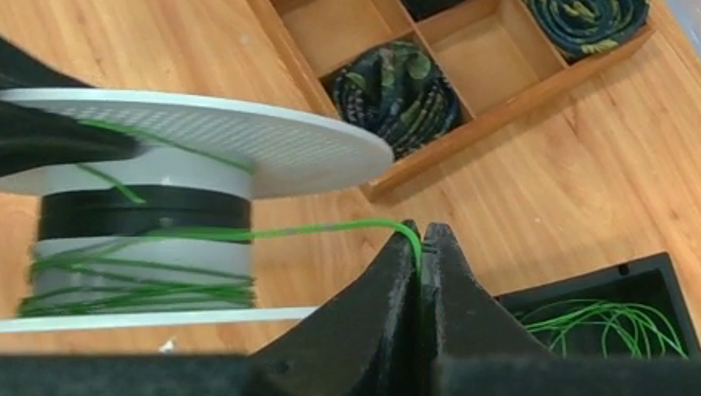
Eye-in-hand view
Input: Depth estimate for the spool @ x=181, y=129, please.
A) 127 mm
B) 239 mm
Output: B) 239 mm
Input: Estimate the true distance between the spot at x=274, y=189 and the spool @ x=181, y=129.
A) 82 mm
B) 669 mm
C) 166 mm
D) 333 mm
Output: A) 82 mm
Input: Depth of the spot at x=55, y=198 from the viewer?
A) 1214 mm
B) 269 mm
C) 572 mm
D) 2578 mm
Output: B) 269 mm
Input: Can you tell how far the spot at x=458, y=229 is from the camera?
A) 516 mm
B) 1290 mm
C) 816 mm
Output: A) 516 mm
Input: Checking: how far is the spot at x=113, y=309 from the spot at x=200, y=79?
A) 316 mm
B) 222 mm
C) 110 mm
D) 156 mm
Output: A) 316 mm
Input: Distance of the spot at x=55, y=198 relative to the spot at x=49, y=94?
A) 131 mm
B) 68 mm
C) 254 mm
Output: B) 68 mm
